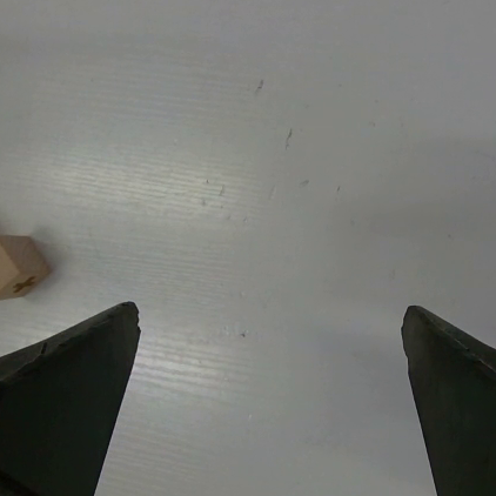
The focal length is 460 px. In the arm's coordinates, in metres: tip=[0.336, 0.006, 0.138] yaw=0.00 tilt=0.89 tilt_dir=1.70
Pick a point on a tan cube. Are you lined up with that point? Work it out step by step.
Tan cube: pixel (6, 268)
Where the gripper would land, going straight down: (312, 289)
Gap right in the image ~ -0.179 m
Gap up in the image ~ 0.012 m
Image right, in the arm's axes = (cos(yaw), sin(yaw)) = (cos(0.00), sin(0.00)) = (1.000, 0.000)
Image up, in the arm's axes = (-sin(yaw), cos(yaw)) = (0.000, 1.000)
Move = gap right * image right + gap up * image up = -0.179 * (1.000, 0.000) + 0.012 * (0.000, 1.000) = (-0.179, 0.012) m
Goal = tip + move = (0.336, 0.006) + (-0.179, 0.012) = (0.157, 0.018) m
Length of the move = sqrt((-0.179)**2 + 0.012**2) = 0.179 m
Lined up (within 0.02 m)? 0.179 >= 0.02, so no
